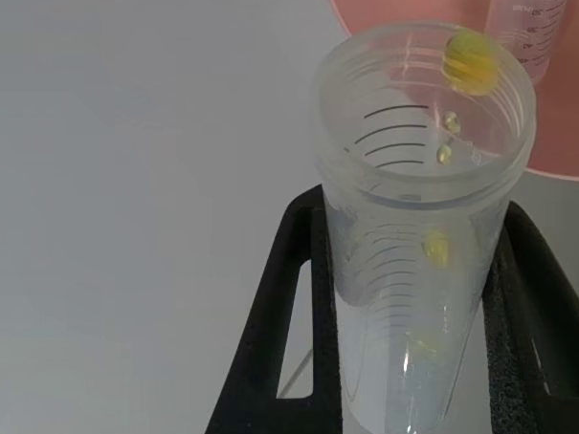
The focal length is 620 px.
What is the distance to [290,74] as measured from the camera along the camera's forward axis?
338mm

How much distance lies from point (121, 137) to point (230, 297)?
0.113 m

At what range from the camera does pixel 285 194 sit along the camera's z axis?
1.180ft

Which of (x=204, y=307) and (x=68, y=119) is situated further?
(x=204, y=307)

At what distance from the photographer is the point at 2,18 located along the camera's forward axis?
244 millimetres

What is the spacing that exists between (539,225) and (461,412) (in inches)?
8.22

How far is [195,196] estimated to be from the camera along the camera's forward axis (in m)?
0.322

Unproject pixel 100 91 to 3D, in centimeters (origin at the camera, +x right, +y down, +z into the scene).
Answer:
(-8.0, -5.4, 27.5)

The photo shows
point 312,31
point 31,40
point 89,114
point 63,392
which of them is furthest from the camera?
point 312,31

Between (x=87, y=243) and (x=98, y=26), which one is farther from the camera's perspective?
(x=87, y=243)

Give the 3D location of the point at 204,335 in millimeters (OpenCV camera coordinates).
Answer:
(-46, 66, 349)

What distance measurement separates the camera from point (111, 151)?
0.938 feet

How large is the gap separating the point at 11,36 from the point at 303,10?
0.483ft

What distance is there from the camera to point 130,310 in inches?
12.44

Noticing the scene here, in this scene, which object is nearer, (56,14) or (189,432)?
(56,14)

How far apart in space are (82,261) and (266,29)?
0.145 m

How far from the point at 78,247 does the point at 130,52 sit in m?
0.090

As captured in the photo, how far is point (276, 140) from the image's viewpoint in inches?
13.56

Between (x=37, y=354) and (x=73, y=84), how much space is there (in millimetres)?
123

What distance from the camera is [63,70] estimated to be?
26.4 centimetres

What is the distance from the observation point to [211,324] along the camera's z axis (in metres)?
0.351

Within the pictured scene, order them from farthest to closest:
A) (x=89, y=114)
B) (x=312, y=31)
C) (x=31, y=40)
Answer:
(x=312, y=31)
(x=89, y=114)
(x=31, y=40)

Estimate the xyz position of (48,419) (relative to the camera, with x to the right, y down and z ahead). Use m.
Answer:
(-0.114, 0.097, 0.304)
